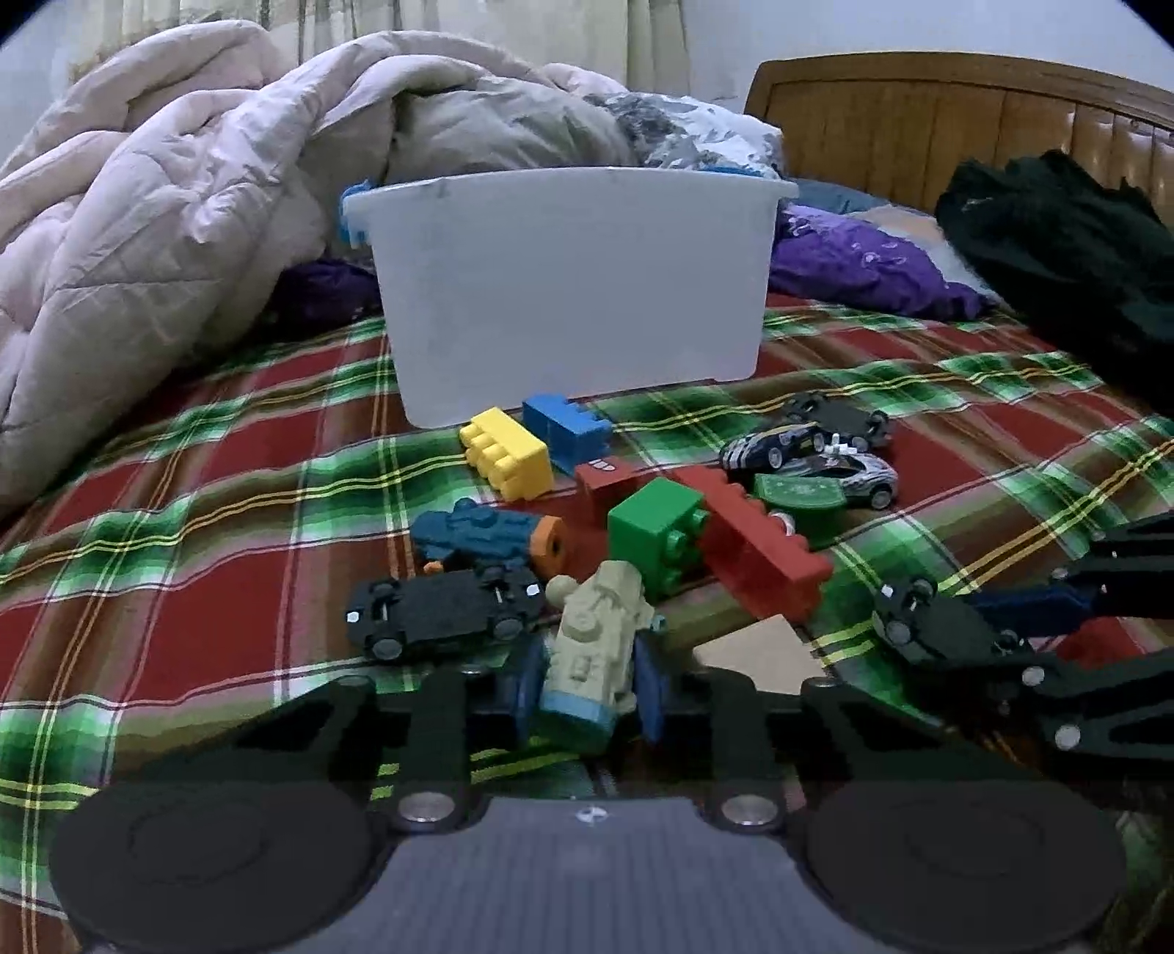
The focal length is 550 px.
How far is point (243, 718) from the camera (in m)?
0.14
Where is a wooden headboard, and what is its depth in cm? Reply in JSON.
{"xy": [882, 124], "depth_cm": 97.2}
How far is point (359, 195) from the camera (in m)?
0.22
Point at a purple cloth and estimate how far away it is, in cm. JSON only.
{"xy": [829, 256], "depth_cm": 54.0}
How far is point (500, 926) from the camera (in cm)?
4.1
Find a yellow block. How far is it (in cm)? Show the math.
Position in the image: (507, 455)
Edge pixels: (486, 478), (532, 434)
Size in pixels = sqrt((532 - 486)^2 + (478 - 434)^2) = 64 px
Real size: about 2.9 cm
Depth = focal length * real size / size in pixels = 550 * 2.9 / 64 = 24.9 cm
